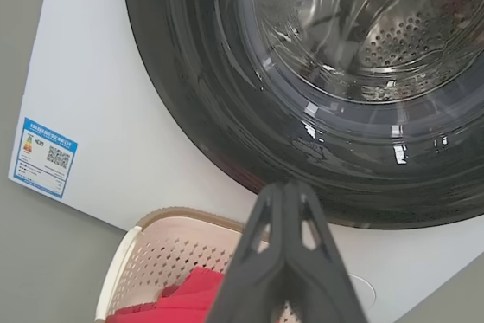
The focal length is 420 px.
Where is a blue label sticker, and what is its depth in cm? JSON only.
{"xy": [43, 157], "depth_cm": 48.1}
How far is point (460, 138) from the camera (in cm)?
41.1
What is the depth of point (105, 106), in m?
0.437
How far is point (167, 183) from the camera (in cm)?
48.4
